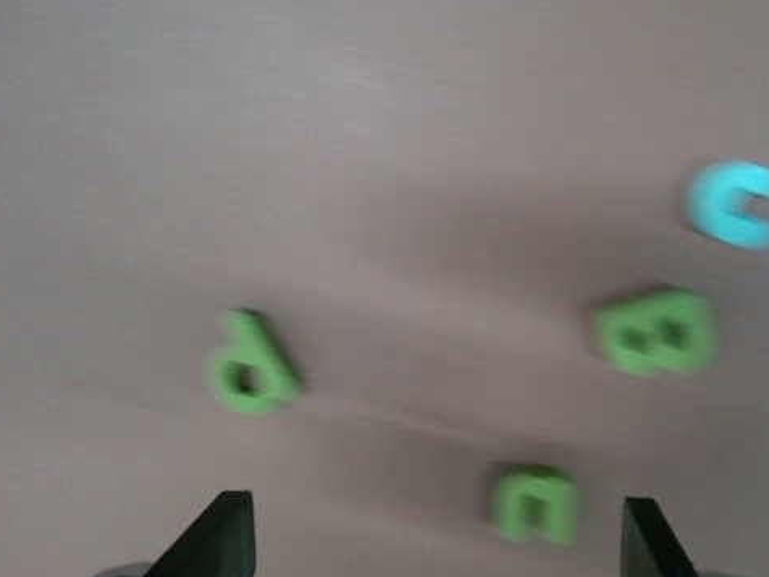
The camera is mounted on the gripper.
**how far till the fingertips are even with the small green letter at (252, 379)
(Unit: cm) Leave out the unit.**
5.2

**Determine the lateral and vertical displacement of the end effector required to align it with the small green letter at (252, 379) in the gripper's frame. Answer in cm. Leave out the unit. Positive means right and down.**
[-6.7, -2.7]

